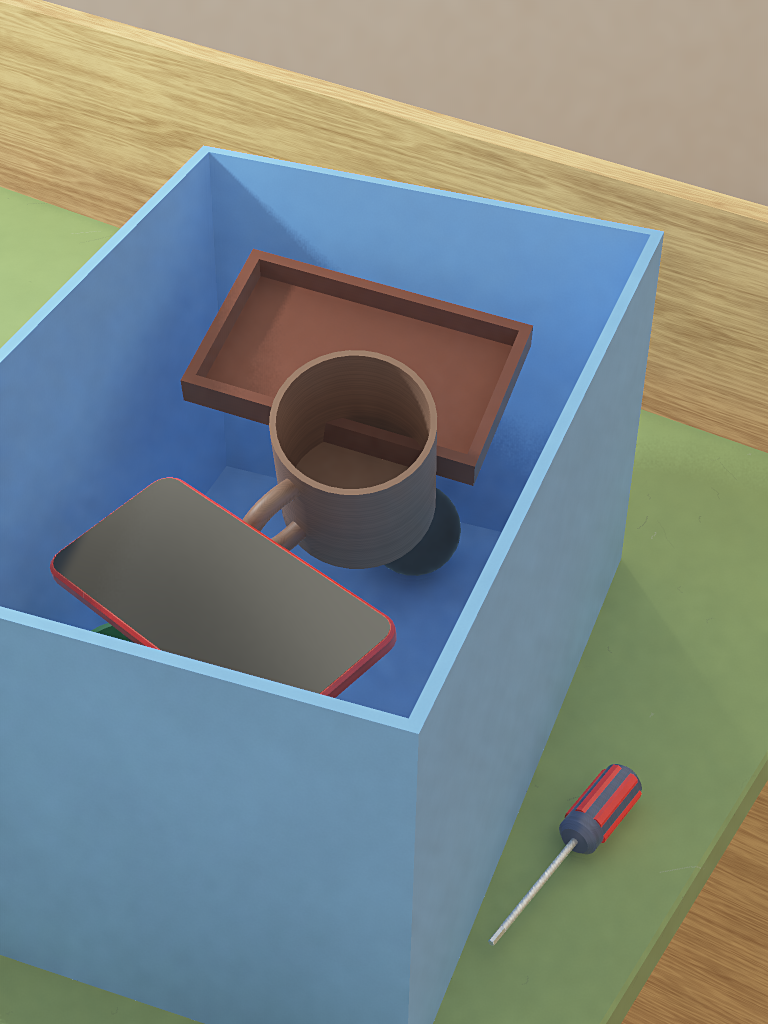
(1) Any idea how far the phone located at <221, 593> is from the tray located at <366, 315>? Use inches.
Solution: 8.8in
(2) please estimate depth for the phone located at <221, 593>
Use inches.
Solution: 28.9in
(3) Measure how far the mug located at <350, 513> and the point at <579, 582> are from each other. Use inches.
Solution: 6.1in
